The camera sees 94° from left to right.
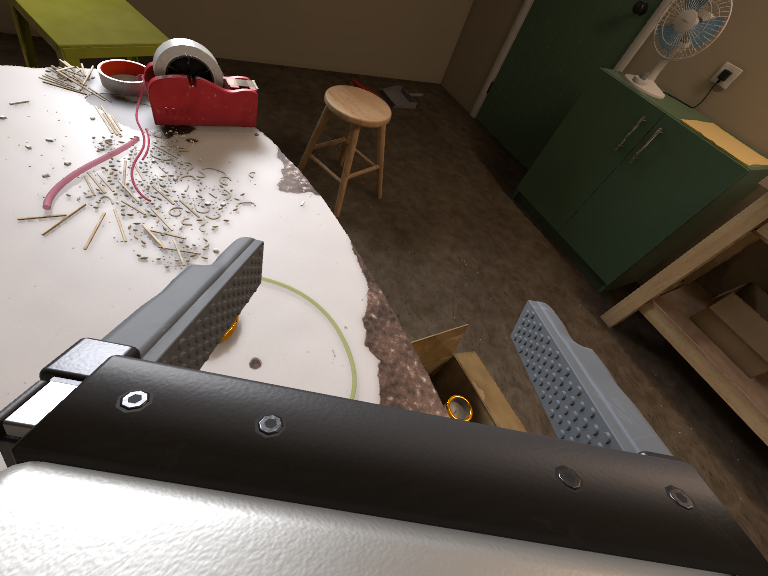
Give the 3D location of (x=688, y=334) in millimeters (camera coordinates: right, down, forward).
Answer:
(1317, 201, 1558)

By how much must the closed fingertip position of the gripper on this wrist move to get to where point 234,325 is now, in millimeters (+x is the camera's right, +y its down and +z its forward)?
(-187, 44, 287)

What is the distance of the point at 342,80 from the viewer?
8.776 ft

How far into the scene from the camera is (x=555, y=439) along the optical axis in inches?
2.68

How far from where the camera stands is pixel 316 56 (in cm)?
259.0

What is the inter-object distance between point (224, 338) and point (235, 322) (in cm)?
2.3

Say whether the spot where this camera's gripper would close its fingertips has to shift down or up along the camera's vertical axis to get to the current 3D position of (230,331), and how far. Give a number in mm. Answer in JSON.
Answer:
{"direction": "down", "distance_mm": 51}

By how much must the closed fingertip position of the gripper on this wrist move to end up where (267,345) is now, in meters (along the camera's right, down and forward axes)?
(-0.149, 0.070, 0.293)

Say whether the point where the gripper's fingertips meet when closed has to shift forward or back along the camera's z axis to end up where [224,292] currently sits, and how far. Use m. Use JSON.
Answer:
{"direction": "back", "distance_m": 0.043}

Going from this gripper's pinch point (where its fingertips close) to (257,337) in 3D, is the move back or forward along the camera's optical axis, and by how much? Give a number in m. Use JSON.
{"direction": "forward", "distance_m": 0.296}

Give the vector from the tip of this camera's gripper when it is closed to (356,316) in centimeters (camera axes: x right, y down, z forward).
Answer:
(-4.4, 3.9, 36.0)

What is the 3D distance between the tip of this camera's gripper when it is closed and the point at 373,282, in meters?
0.412

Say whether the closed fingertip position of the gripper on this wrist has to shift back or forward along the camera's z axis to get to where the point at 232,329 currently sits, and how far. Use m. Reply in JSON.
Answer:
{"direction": "forward", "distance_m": 0.284}

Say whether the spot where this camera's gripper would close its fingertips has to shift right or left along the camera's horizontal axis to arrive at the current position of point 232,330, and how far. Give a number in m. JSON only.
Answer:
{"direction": "left", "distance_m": 0.189}

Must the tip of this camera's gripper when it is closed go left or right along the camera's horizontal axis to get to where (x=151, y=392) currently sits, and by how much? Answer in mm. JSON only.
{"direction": "left", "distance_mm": 41}

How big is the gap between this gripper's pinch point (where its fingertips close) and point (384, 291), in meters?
1.371

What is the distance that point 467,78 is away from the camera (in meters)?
2.965

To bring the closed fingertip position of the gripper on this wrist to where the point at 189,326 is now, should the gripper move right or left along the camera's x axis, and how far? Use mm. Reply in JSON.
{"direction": "left", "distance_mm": 54}
